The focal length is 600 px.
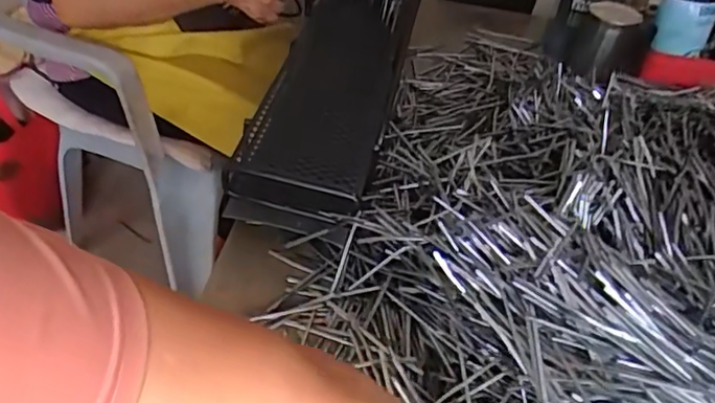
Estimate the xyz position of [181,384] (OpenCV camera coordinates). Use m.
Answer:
(-0.072, 0.074, 0.239)

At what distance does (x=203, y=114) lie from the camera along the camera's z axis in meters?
0.95

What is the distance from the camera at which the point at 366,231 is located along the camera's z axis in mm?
639

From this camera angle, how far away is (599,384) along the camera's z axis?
50.1 cm

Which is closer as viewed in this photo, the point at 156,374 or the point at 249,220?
the point at 156,374

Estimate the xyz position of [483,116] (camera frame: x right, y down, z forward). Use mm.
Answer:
(177, -120, 869)

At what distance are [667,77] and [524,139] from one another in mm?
473

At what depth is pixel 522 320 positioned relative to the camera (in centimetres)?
54.5

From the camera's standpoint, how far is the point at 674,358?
509 mm

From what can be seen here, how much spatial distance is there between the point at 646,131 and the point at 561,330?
0.33m

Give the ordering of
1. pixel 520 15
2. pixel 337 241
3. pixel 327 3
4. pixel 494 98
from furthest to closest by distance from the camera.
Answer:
pixel 520 15, pixel 327 3, pixel 494 98, pixel 337 241

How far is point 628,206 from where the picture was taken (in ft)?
2.14

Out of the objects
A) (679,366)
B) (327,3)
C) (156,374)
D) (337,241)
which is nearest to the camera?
(156,374)

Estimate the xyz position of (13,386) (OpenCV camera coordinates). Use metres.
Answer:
(-0.121, 0.065, 0.202)

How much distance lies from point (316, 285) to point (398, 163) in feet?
0.67

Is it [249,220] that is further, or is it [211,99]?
[211,99]

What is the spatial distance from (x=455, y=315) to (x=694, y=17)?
2.638ft

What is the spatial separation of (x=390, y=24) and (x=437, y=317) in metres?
0.54

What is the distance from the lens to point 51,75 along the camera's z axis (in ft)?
3.14

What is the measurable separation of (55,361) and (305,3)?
960 mm

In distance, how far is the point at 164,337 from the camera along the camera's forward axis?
240 millimetres

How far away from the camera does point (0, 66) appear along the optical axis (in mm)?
1168
